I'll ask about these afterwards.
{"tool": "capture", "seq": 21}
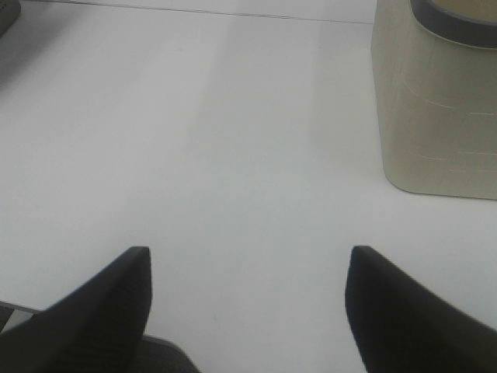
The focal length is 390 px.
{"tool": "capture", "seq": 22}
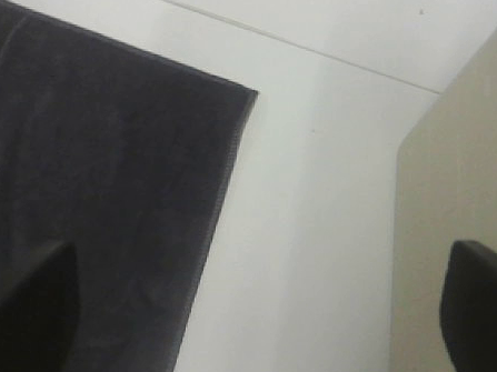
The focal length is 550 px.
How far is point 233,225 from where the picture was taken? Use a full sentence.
Along the camera's viewing axis, point 233,225 is 43.5 cm out.

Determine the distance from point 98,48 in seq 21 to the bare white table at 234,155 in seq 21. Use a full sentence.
The segment joining point 98,48 in seq 21 and the bare white table at 234,155 in seq 21 has a length of 33.5 cm.

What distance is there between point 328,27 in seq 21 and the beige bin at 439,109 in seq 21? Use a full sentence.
The 3D distance between point 328,27 in seq 21 and the beige bin at 439,109 in seq 21 comes to 37.0 cm.

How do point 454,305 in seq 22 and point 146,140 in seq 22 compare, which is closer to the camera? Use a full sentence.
Checking point 454,305 in seq 22 against point 146,140 in seq 22, the one with less depth is point 454,305 in seq 22.

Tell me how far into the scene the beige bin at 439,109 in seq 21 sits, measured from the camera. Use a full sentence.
The beige bin at 439,109 in seq 21 has a depth from the camera of 33.1 cm.

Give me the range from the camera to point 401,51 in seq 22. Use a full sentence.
Point 401,51 in seq 22 has a depth from the camera of 53.0 cm.

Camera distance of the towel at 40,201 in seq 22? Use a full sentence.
The distance from the camera to the towel at 40,201 in seq 22 is 41.2 cm.

